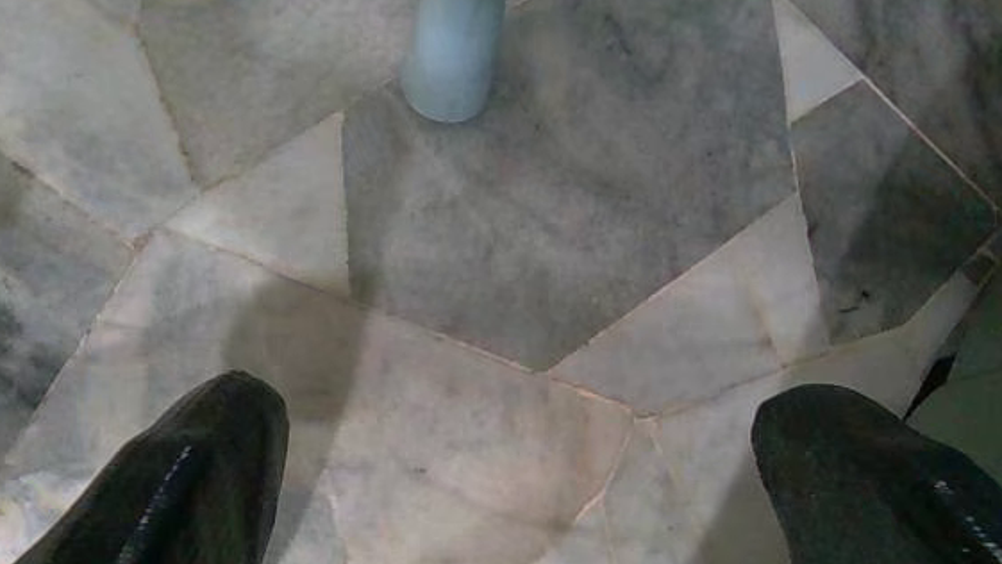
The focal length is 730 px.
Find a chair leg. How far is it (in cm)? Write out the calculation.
Pixel: (458, 27)
Edge pixels: (415, 19), (500, 34)
Span in pixels = sqrt((500 - 415)**2 + (34 - 19)**2) = 86 px
Physical span ~ 6.9 cm
Depth = focal length * physical span / span in pixels = 730 * 6.9 / 86 = 58.6 cm
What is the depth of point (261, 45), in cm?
65.0
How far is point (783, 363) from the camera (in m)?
0.713
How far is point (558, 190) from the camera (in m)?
0.683
